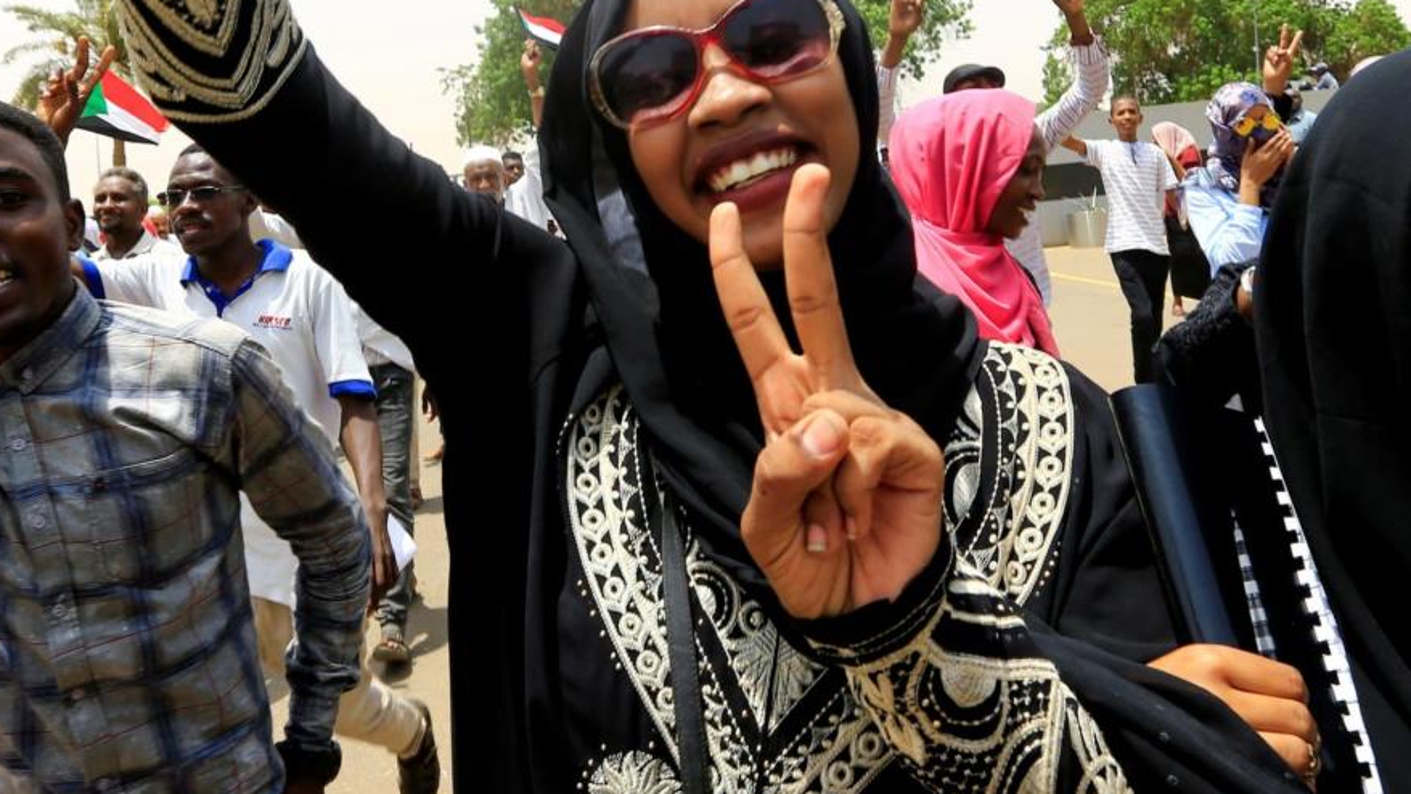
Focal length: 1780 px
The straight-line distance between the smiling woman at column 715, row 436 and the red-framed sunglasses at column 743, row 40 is 222 mm.
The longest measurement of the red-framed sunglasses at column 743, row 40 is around 147 mm.
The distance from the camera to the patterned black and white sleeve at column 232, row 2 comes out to 915 mm.
